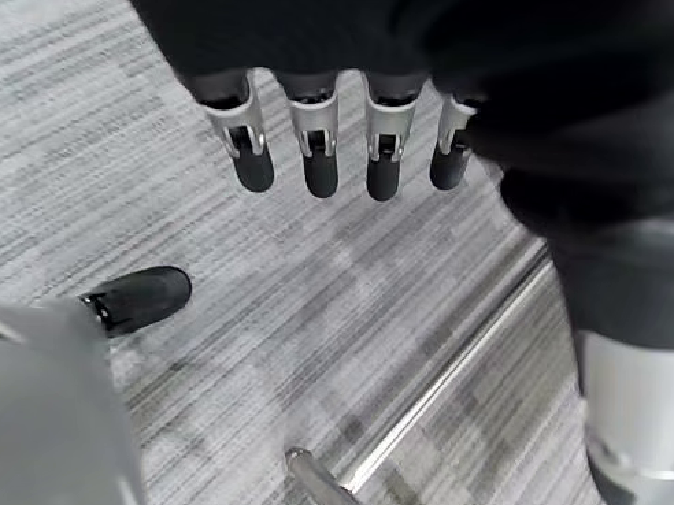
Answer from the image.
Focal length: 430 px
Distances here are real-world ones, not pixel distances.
Can you estimate how far the point at (471, 397) is from the point at (358, 240)?

About 14.0 inches

Distance of the point at (213, 257) from camera < 32 inches?

Yes

The point at (358, 240) — depth?

About 27.2 inches

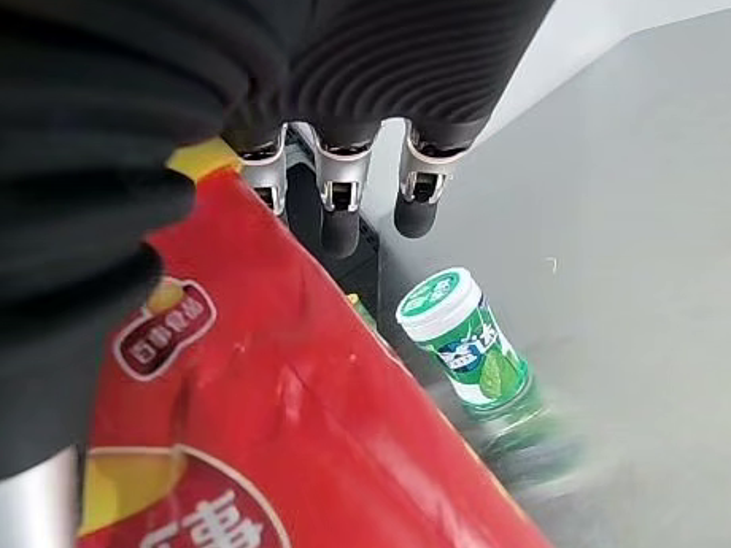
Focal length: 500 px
Can you estimate how far the point at (706, 372) is from the point at (479, 43)?

About 10.7 inches

Distance of the point at (644, 146) from camera < 10 inches?

No

The point at (89, 332) — depth?

About 2.3 inches

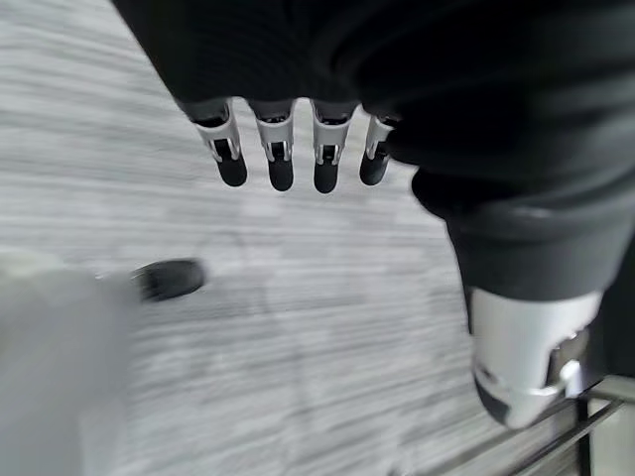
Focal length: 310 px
Can you estimate how far the point at (543, 324) is from the point at (440, 254)?

About 34.0 inches

Distance of the point at (560, 246) from camera < 6.8 inches?

Yes

The point at (346, 80) — depth?

About 2.8 inches

